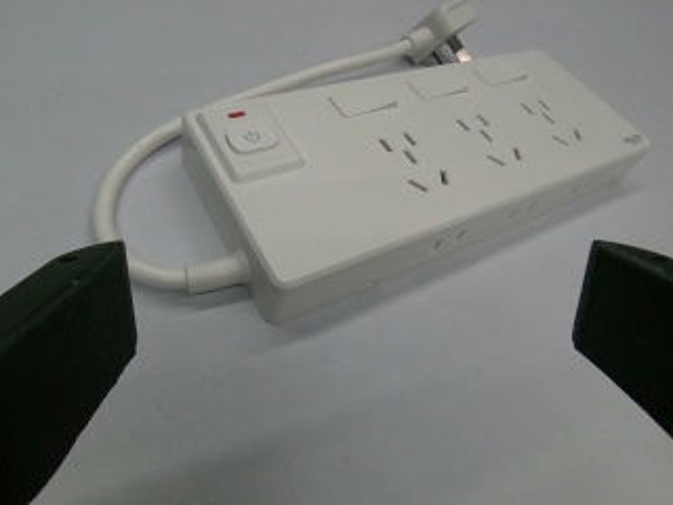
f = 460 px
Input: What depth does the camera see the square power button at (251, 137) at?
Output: Around 16.9 centimetres.
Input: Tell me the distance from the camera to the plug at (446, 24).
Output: I'd say 24.6 centimetres.
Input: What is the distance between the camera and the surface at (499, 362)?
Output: I'd say 17.0 centimetres.
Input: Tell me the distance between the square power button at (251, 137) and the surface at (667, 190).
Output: I'd say 22.7 centimetres.
